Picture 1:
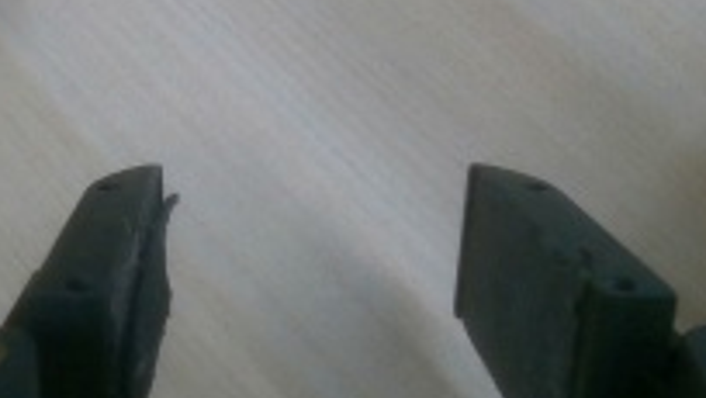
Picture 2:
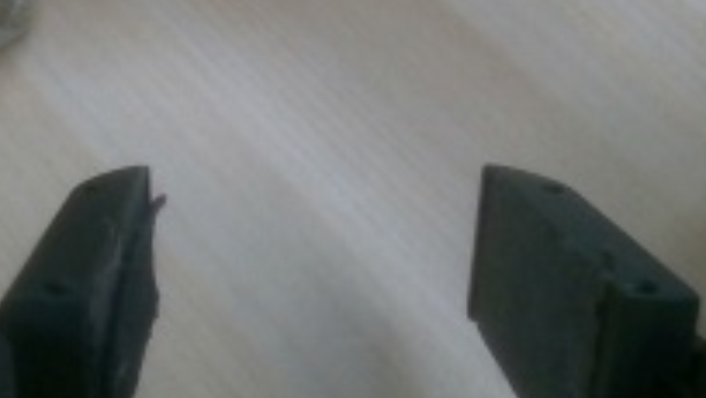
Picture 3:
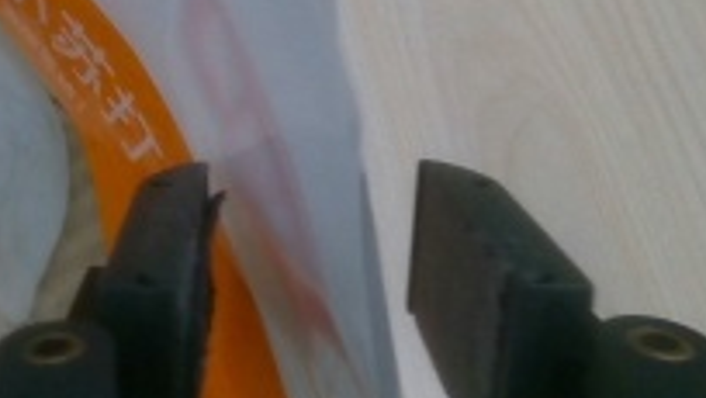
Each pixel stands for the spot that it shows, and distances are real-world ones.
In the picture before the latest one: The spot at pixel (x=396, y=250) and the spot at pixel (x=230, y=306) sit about 34 millimeters from each other.
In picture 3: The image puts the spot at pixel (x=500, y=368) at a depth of 79 millimeters.
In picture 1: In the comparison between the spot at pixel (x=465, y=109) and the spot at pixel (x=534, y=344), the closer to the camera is the spot at pixel (x=534, y=344).
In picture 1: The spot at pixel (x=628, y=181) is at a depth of 144 millimeters.
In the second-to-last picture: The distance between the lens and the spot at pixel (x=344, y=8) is 167 millimeters.
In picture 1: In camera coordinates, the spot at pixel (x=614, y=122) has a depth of 148 millimeters.
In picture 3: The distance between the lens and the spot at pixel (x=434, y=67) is 258 millimeters.
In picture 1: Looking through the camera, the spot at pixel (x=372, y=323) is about 131 millimeters away.
